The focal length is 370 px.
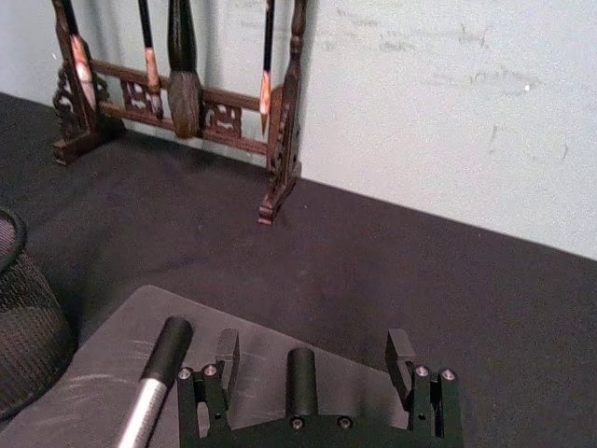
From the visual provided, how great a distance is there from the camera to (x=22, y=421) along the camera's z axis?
21.2 centimetres

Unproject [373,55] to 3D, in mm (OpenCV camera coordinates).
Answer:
(72, -157, 339)

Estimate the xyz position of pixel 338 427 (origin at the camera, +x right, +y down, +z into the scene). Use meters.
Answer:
(0.013, 0.063, 0.112)

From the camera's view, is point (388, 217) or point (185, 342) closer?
point (185, 342)

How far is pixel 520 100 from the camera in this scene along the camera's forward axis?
0.32 metres

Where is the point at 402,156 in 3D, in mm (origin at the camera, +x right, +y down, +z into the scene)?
(111, -71, 384)

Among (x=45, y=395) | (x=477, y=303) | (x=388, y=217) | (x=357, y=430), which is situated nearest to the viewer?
(x=357, y=430)

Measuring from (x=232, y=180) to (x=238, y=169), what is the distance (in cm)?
2.5

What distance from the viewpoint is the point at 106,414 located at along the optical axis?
8.60 inches

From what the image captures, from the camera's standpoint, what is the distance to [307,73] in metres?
0.37

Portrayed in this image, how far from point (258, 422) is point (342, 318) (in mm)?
101

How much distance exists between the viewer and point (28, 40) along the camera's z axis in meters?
0.48

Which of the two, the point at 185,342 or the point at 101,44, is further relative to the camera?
the point at 101,44

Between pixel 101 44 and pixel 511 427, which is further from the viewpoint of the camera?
pixel 101 44

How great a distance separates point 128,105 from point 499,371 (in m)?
0.43

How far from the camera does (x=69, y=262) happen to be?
31.0cm

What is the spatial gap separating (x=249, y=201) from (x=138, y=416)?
238mm

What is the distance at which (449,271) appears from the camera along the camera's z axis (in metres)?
0.34

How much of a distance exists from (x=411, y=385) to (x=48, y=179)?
41.8 centimetres

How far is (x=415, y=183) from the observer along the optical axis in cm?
39.6

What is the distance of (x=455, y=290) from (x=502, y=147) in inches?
5.61

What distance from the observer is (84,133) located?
16.99 inches

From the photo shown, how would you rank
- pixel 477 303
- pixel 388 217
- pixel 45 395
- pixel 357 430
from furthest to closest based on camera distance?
pixel 388 217 → pixel 477 303 → pixel 45 395 → pixel 357 430
